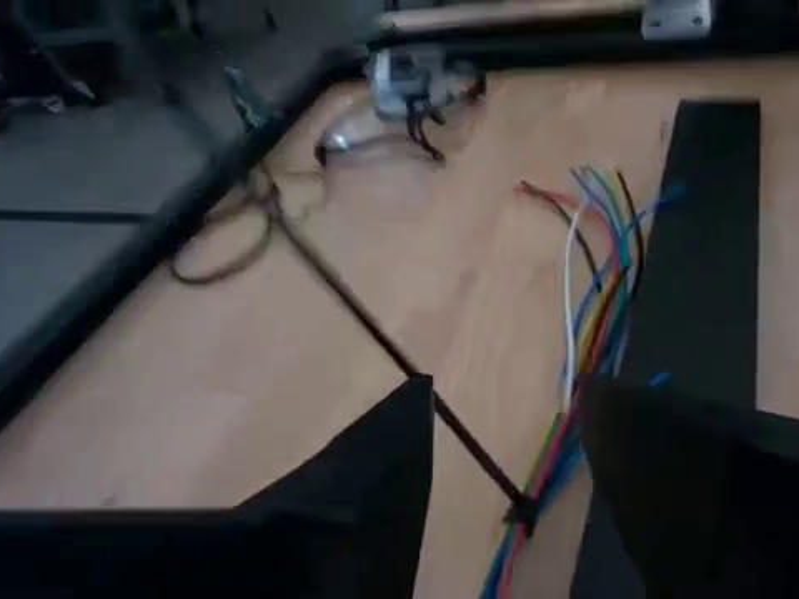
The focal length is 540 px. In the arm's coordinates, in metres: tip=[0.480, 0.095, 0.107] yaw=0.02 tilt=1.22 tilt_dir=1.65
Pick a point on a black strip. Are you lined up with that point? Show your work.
Black strip: pixel (694, 321)
Spot straight below the gripper: (544, 593)
Offset right in the picture ≈ 0.077 m
Offset up in the picture ≈ 0.099 m
Picture right, in the arm's axes = (cos(yaw), sin(yaw)) = (cos(0.02), sin(0.02)) = (1.000, 0.020)
Picture up, in the arm's axes = (-sin(yaw), cos(yaw)) = (-0.020, 1.000)
Move = offset right × picture right + offset up × picture up = 0.077 × (1.000, 0.020) + 0.099 × (-0.020, 1.000) = (0.075, 0.101) m
Goal = tip + move = (0.480, 0.095) + (0.075, 0.101) = (0.555, 0.196) m
Length of the move = √(0.075² + 0.101²) = 0.126 m
Lined up (within 0.02 m)? 0.126 ≥ 0.02, so no
